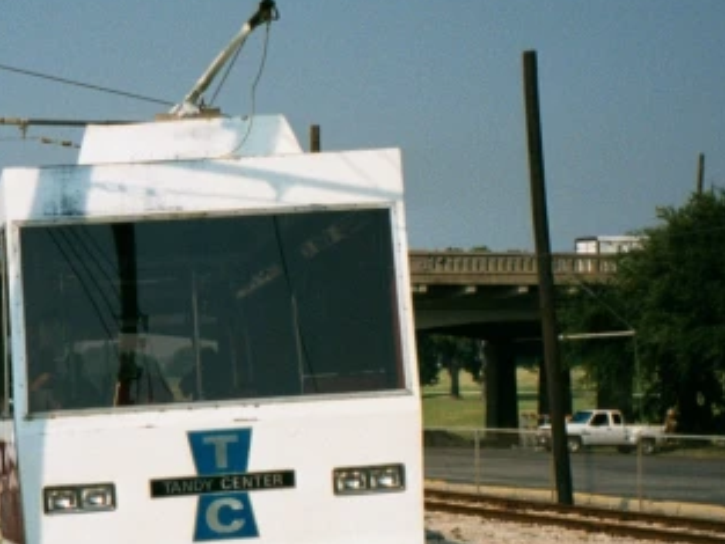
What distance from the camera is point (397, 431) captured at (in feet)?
33.6

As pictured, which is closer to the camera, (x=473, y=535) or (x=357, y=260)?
(x=357, y=260)

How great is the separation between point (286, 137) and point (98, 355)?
1928 millimetres

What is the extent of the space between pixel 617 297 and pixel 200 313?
55.1 metres

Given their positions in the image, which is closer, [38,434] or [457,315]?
[38,434]

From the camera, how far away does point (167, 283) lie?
10362 millimetres

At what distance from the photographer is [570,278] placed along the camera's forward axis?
6728cm

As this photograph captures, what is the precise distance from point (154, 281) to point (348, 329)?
121 centimetres

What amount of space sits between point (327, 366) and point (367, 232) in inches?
34.1

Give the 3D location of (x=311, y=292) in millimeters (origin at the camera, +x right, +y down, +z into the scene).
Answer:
(-309, 126, 10426)

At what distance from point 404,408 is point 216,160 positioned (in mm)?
1891

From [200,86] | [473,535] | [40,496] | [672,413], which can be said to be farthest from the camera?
[672,413]

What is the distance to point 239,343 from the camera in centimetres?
1035

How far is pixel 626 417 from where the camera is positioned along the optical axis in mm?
67749

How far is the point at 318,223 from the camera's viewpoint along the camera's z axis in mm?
10521

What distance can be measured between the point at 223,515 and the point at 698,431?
180 ft

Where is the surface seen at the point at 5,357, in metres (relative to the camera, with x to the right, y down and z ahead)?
(-2.23, 0.54, 10.70)

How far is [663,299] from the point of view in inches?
2406

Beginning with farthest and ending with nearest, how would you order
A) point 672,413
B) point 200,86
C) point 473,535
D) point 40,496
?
point 672,413
point 473,535
point 200,86
point 40,496

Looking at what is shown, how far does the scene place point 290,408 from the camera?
1021 cm

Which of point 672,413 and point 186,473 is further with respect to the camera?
point 672,413

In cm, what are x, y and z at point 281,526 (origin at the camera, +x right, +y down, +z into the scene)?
(-47, 149, 1008)

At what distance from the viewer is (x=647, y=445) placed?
47.9 m
